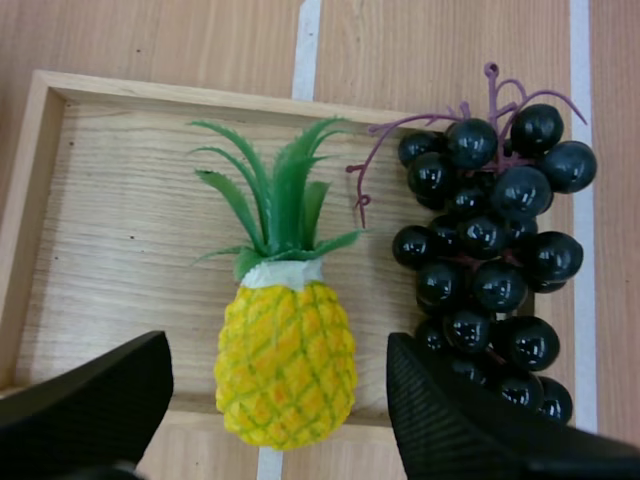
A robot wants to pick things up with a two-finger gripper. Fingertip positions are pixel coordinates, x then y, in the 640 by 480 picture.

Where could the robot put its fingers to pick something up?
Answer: [[200, 287], [358, 279]]

